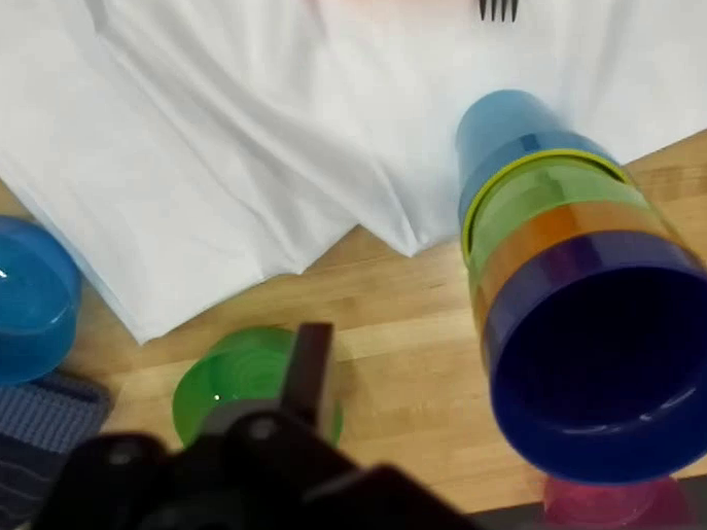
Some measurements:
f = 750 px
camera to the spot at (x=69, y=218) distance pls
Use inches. 20.3 in
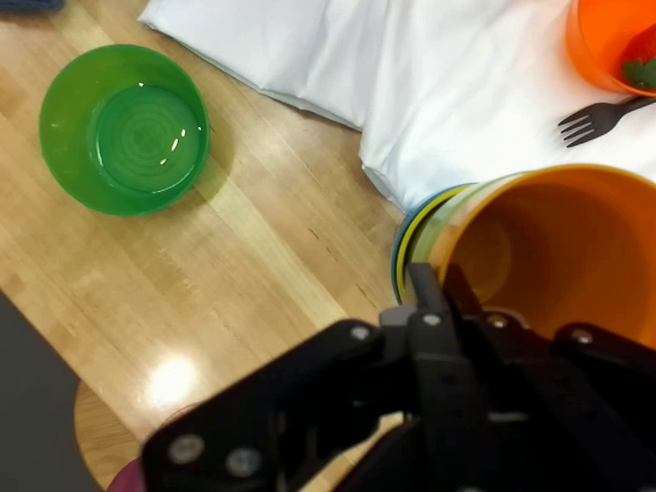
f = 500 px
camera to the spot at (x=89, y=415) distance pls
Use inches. 29.9 in
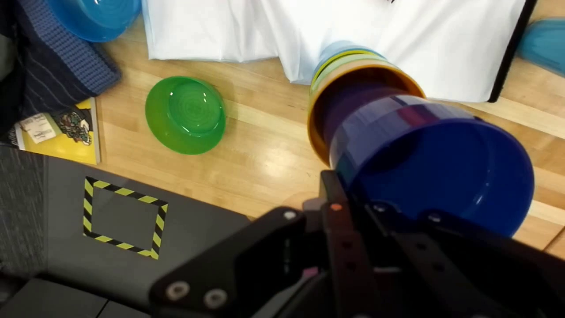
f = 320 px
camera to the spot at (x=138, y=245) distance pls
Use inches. 80.7 in
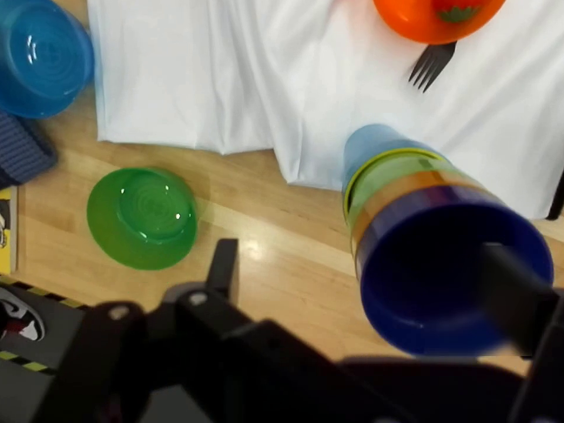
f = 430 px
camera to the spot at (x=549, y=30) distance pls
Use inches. 15.6 in
